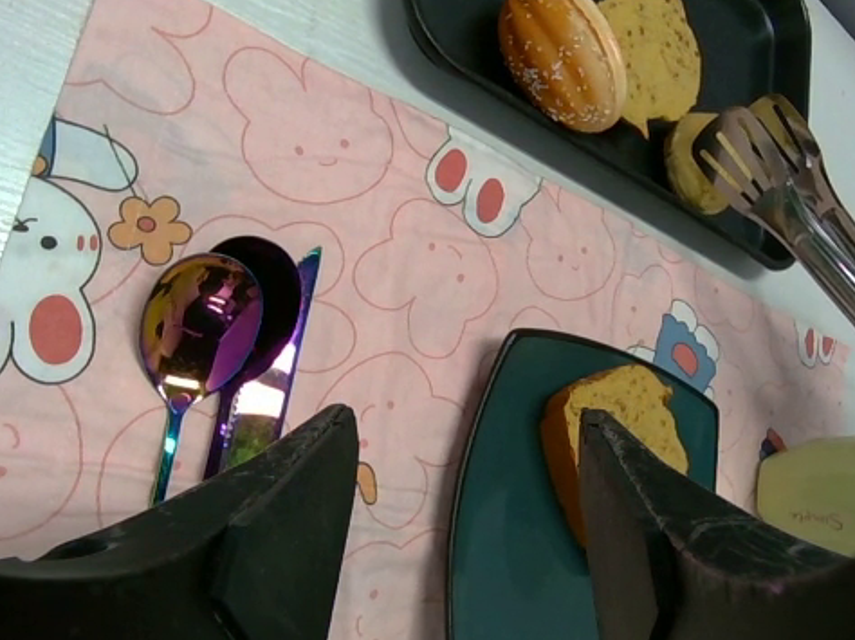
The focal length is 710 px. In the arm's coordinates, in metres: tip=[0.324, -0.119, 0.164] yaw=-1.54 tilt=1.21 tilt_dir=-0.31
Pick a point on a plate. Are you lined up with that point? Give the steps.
Plate: at (524, 624)
Where the gripper would land if lowered straight down: (215, 447)
Offset right in the picture: about 0.139 m
Offset up in the picture: about -0.076 m
Picture right, in the arm's axes = (cos(yaw), sin(yaw)) = (cos(-1.54), sin(-1.54)) = (0.031, -1.000)
Picture up, in the arm's axes = (-sin(yaw), cos(yaw)) = (1.000, 0.031)
Move = offset right * picture right + offset up * picture up = 0.139 * (0.031, -1.000) + (-0.076) * (1.000, 0.031) = (-0.072, -0.141) m
New position = tip + move = (0.324, -0.119) + (-0.072, -0.141) = (0.252, -0.260) m
Distance to move = sqrt((-0.072)^2 + (-0.141)^2) = 0.158 m
Lined up (within 0.02 m)? 0.158 >= 0.02, so no
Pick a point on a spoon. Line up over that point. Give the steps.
Spoon: at (202, 309)
Where the gripper would land if lowered straight down: (215, 447)
Offset right in the picture: about -0.015 m
Offset up in the picture: about 0.045 m
Picture right, in the arm's axes = (cos(yaw), sin(yaw)) = (cos(-1.54), sin(-1.54)) = (0.031, -1.000)
Picture up, in the arm's axes = (-sin(yaw), cos(yaw)) = (1.000, 0.031)
Move = offset right * picture right + offset up * picture up = -0.015 * (0.031, -1.000) + 0.045 * (1.000, 0.031) = (0.045, 0.016) m
New position = tip + move = (0.324, -0.119) + (0.045, 0.016) = (0.369, -0.103) m
Distance to move = sqrt(0.045^2 + 0.016^2) = 0.048 m
Lined up before the move (within 0.02 m)? 0.048 >= 0.02, so no
